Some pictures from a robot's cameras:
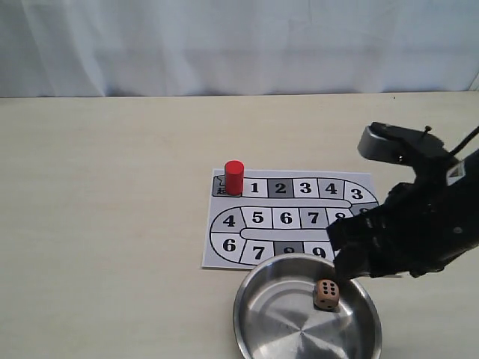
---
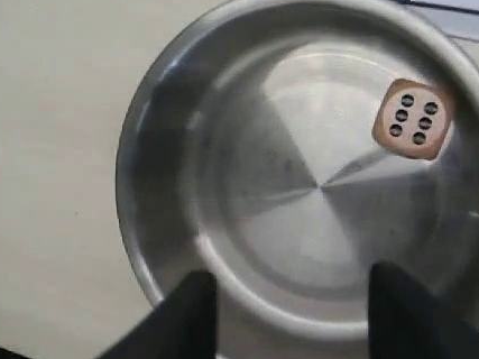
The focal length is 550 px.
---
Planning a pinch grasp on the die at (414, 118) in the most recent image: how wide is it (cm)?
2.9 cm.
